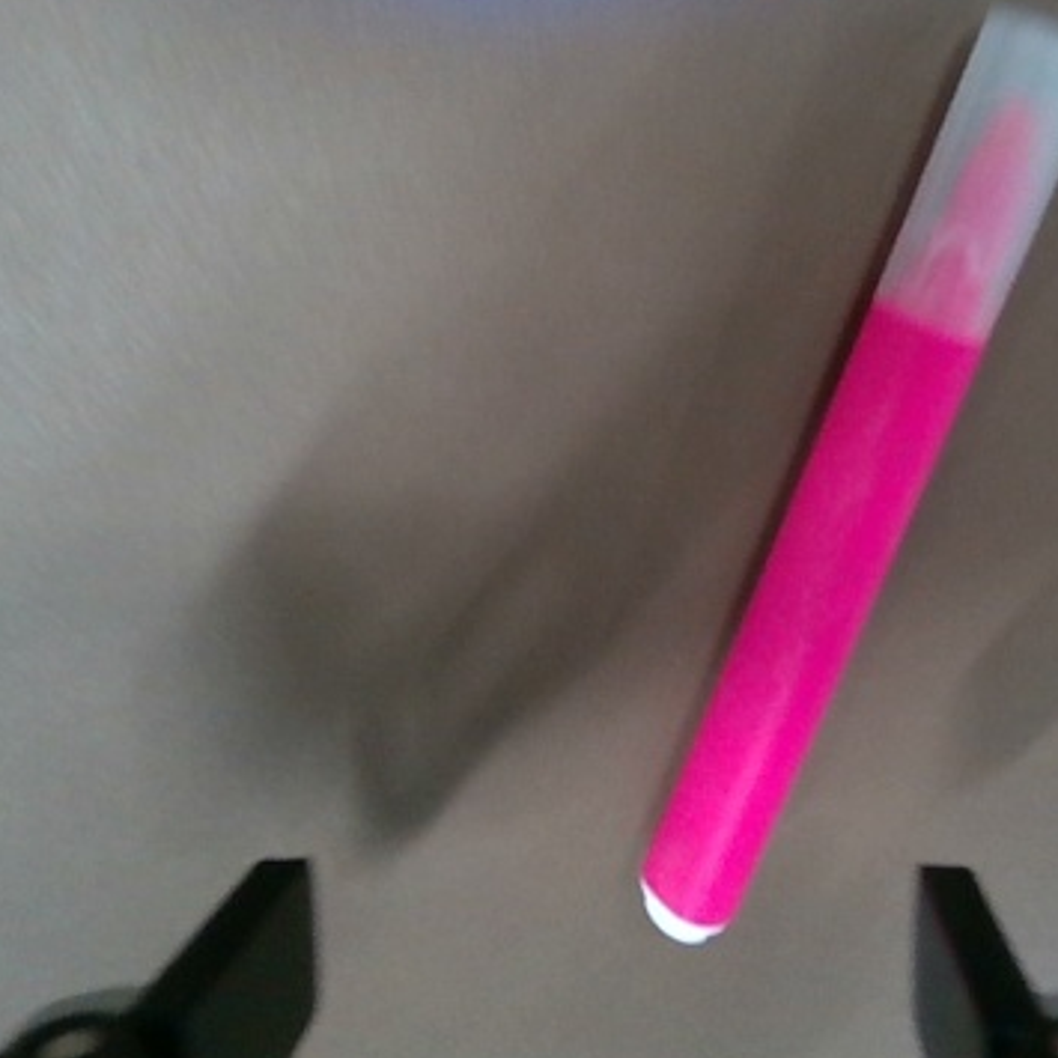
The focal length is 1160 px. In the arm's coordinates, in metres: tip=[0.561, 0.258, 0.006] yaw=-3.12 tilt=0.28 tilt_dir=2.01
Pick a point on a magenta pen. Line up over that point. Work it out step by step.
Magenta pen: at (850, 549)
Spot straight below the gripper: (620, 855)
Error right in the picture ≈ 0.031 m
Error up in the picture ≈ 0.053 m
Picture right, in the arm's axes = (cos(yaw), sin(yaw)) = (cos(-3.12), sin(-3.12)) = (-1.000, -0.022)
Picture up, in the arm's axes = (-sin(yaw), cos(yaw)) = (0.022, -1.000)
Move = error right × picture right + error up × picture up = 0.031 × (-1.000, -0.022) + 0.053 × (0.022, -1.000) = (-0.030, -0.054) m
Goal = tip + move = (0.561, 0.258) + (-0.030, -0.054) = (0.531, 0.204) m
Distance to move = √((-0.030)² + (-0.054)²) = 0.062 m
Lined up before moving (within 0.02 m)? 0.062 ≥ 0.02, so no
